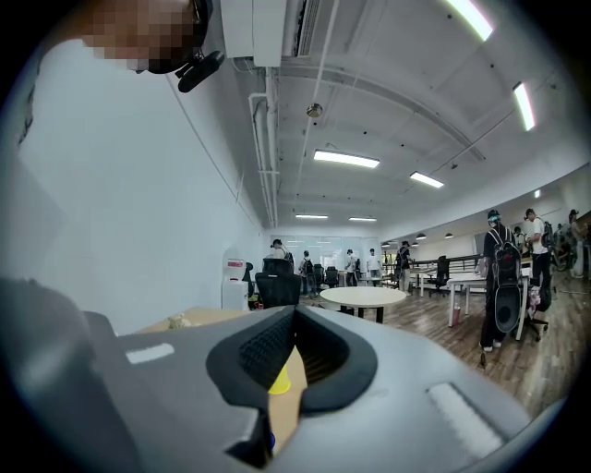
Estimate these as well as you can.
Q1. In this image, is pixel (345, 245) over 1000cm away from the camera? (Y/N)
A1. N.

Q2. how far apart pixel (345, 245) and pixel (374, 164)
Measure in centimeters. Number only.
A2. 364

Q3. Checking: how far is pixel (376, 188) from my camera right now in centimeters? Number only.
A3. 435

